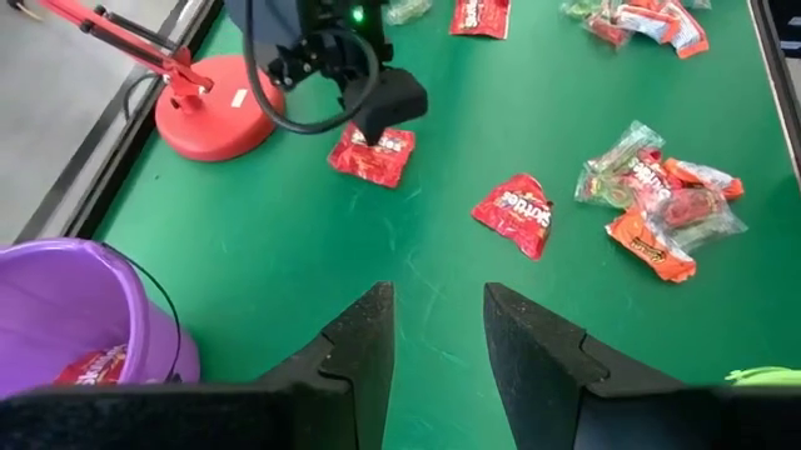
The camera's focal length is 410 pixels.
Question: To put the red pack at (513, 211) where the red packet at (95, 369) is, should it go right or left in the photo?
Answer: Left.

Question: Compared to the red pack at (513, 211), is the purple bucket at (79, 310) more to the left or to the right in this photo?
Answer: Left.

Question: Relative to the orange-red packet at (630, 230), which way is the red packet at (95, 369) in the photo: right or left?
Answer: Left.

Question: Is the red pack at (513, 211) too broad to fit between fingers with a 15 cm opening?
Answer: No.

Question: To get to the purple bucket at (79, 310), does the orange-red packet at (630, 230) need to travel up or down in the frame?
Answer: Down.

